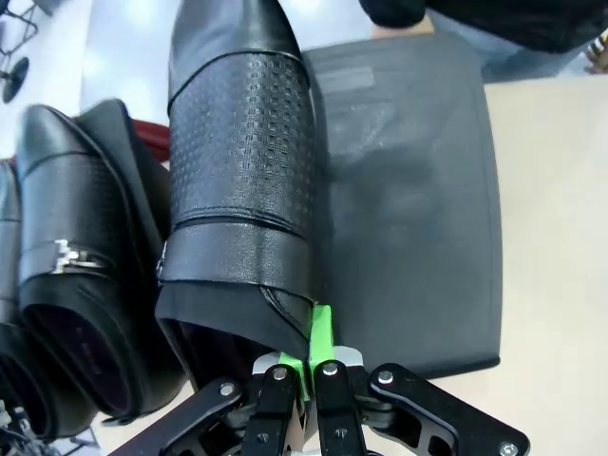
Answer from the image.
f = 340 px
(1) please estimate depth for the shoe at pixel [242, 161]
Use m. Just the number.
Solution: 0.122
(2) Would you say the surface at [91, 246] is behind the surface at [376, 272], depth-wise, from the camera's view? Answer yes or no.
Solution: no
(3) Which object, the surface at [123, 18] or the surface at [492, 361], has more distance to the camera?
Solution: surface at [123, 18]
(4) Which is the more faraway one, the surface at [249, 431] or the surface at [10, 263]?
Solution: surface at [10, 263]
